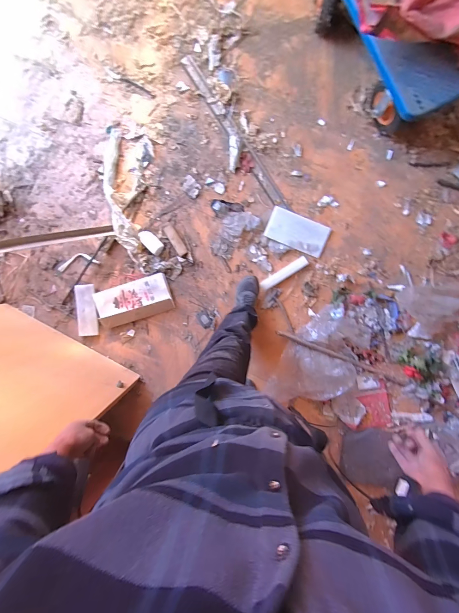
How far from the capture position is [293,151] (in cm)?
131.6

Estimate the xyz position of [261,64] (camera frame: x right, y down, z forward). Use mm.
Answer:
(147, -1108, 1306)

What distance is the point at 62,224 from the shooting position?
1.409m

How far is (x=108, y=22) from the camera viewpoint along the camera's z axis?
4.500 ft

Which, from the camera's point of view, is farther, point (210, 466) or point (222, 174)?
point (222, 174)

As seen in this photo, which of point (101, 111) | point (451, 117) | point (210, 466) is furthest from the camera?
point (101, 111)

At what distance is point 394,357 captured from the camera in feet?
4.212

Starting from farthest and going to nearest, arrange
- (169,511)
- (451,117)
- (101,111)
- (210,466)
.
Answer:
(101,111), (451,117), (210,466), (169,511)

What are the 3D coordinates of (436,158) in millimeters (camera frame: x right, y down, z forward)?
(910, -650, 1255)

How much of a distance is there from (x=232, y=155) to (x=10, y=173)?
44.00 inches

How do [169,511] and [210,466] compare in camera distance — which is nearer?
[169,511]

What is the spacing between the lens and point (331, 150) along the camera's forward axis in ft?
4.251

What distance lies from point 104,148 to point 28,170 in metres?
0.404

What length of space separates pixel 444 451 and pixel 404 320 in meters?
0.596

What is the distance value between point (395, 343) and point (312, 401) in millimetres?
451

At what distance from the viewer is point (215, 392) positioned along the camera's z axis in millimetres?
555

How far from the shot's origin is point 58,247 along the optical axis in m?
1.437

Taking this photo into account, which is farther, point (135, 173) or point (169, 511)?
point (135, 173)

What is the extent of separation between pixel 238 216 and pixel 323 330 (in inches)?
25.45

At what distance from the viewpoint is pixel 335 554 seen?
0.213 m

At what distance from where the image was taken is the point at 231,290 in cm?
135.2

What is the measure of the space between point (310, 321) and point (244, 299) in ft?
1.036

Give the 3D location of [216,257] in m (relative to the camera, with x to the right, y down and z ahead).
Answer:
(-0.062, -0.231, 1.356)
